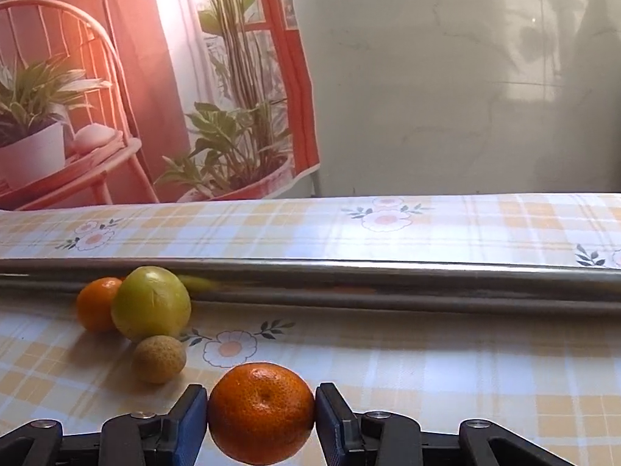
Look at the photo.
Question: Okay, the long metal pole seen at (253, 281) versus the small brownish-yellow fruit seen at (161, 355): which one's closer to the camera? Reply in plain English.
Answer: Comparing the long metal pole seen at (253, 281) with the small brownish-yellow fruit seen at (161, 355), the nearer to the camera is the small brownish-yellow fruit.

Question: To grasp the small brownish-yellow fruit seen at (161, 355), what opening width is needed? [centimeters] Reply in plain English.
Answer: Measured across, the small brownish-yellow fruit seen at (161, 355) comes to 2.9 cm.

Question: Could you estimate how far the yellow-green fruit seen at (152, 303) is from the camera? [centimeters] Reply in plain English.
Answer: Looking through the camera, the yellow-green fruit seen at (152, 303) is about 24.6 cm away.

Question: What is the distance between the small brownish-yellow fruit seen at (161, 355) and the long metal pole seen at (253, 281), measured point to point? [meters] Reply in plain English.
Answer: A straight line from the small brownish-yellow fruit seen at (161, 355) to the long metal pole seen at (253, 281) would be 0.071 m long.

